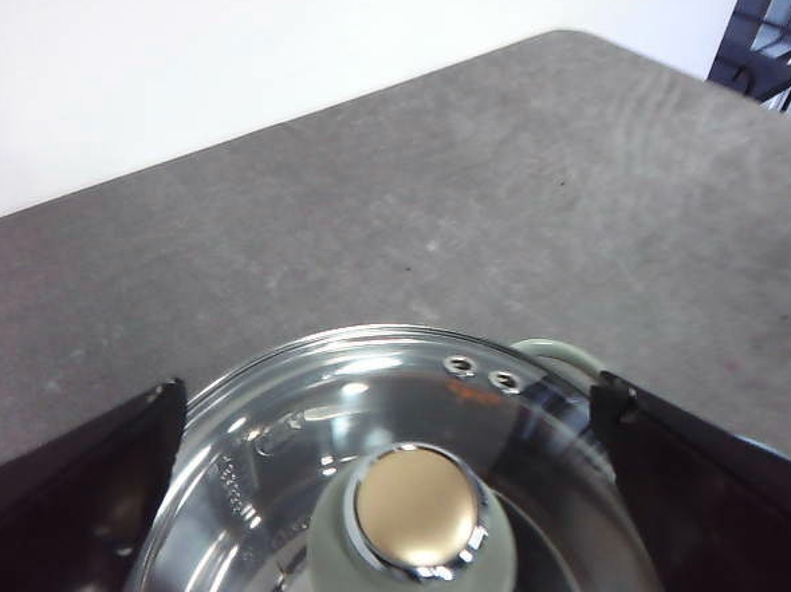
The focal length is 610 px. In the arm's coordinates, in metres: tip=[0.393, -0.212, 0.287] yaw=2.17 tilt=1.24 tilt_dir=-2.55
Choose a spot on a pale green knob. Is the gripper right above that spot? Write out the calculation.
Pale green knob: pixel (414, 510)
Where the gripper would land: (387, 574)
Gap right in the image ≈ 0.008 m
Gap up in the image ≈ 0.017 m
Image right, in the arm's axes = (cos(yaw), sin(yaw)) = (cos(2.17), sin(2.17)) = (-0.564, 0.826)
Image up, in the arm's axes = (-sin(yaw), cos(yaw)) = (-0.826, -0.564)
Move = gap right × image right + gap up × image up = 0.008 × (-0.564, 0.826) + 0.017 × (-0.826, -0.564) = (-0.019, -0.003) m
New position = tip + move = (0.393, -0.212) + (-0.019, -0.003) = (0.374, -0.215) m
Distance to move = √((-0.019)² + (-0.003)²) = 0.019 m
Lined up (within 0.02 m)? 0.019 < 0.02, so yes
